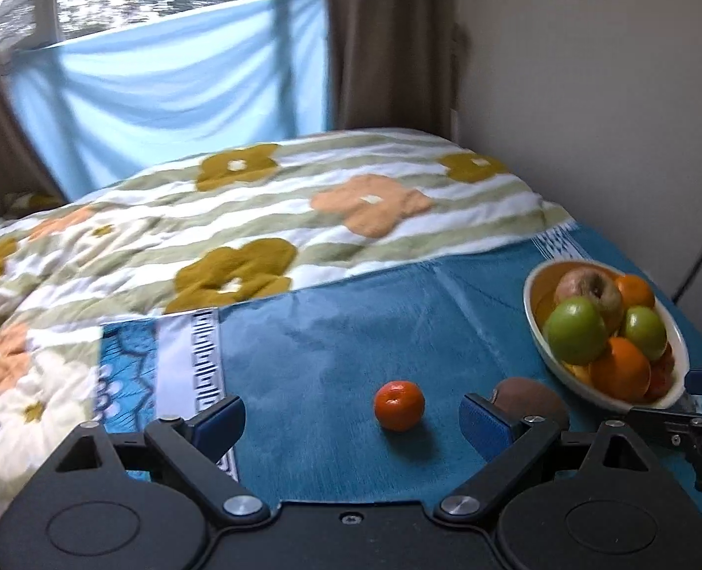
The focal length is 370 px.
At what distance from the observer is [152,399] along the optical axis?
0.274 metres

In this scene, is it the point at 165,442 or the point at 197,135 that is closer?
the point at 165,442

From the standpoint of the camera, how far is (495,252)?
43.1cm

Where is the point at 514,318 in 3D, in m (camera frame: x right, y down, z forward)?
(0.165, 0.031, 0.345)

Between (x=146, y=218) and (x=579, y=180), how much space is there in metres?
1.267

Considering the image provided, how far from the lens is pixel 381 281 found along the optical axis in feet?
1.273

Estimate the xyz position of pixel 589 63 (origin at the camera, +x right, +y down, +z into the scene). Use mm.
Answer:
(673, -654, 745)

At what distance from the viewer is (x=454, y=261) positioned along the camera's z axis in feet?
1.353

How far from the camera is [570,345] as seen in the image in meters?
0.244

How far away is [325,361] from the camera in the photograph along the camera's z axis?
0.310 m

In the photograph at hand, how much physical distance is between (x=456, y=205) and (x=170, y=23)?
49.53 inches

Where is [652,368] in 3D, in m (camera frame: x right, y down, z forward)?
(0.284, 0.071, 0.253)

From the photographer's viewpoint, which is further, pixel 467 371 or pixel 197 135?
pixel 197 135

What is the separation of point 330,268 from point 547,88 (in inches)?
36.53

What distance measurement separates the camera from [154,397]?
0.276 metres

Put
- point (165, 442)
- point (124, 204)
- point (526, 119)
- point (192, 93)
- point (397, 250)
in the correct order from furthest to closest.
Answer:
1. point (192, 93)
2. point (526, 119)
3. point (124, 204)
4. point (397, 250)
5. point (165, 442)

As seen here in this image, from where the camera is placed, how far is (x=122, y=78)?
3.517 ft

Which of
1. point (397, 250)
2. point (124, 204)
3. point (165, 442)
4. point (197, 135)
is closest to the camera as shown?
point (165, 442)

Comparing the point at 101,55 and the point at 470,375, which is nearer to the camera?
the point at 470,375

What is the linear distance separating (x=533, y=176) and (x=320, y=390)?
117.1 cm

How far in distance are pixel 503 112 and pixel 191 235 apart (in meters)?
1.125

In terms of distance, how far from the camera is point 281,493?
22.1cm

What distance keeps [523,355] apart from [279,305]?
24.0 cm
